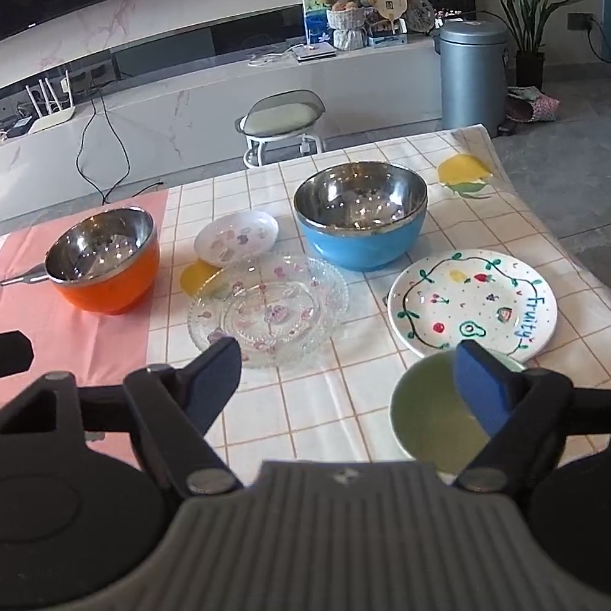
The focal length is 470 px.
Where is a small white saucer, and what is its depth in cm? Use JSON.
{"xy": [236, 237], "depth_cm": 51.3}
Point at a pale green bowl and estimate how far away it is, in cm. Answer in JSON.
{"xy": [428, 408], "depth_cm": 28.6}
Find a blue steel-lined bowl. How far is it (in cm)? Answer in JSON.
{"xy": [359, 214], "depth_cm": 46.7}
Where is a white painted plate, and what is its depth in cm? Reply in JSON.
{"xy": [471, 302], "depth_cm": 39.0}
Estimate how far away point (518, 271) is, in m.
0.406
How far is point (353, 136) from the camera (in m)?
1.671
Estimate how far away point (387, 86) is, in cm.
161.7
